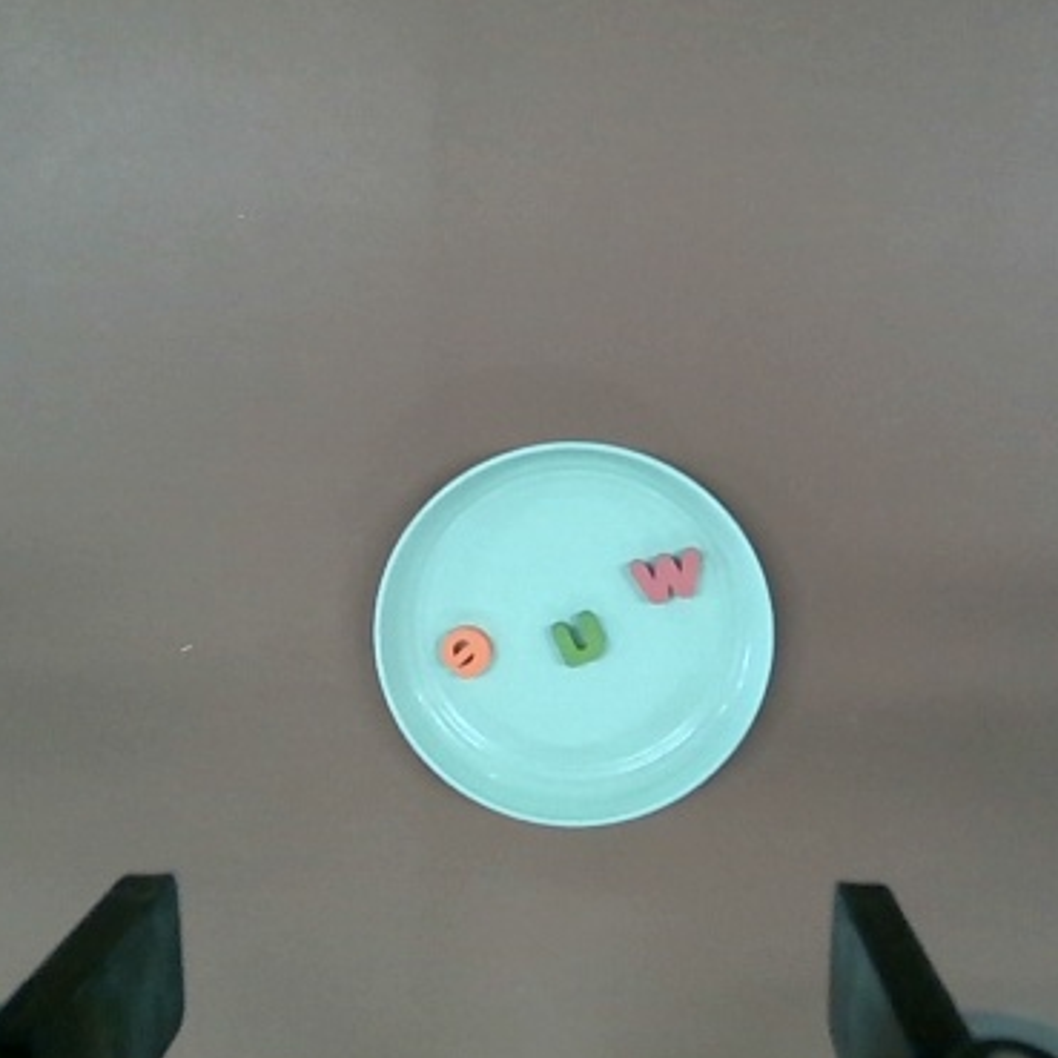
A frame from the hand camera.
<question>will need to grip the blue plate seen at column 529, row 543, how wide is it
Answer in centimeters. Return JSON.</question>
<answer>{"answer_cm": 19.7}</answer>
